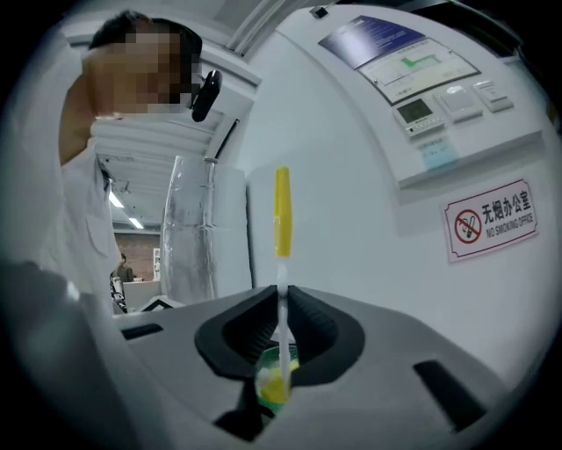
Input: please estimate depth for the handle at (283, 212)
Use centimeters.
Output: 11.6 centimeters
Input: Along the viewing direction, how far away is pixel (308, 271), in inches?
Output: 15.7 inches
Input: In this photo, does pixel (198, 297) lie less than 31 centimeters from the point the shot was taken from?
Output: no
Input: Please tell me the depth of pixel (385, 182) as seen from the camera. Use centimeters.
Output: 26.2 centimeters
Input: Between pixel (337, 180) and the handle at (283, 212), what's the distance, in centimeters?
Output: 30.6 centimeters
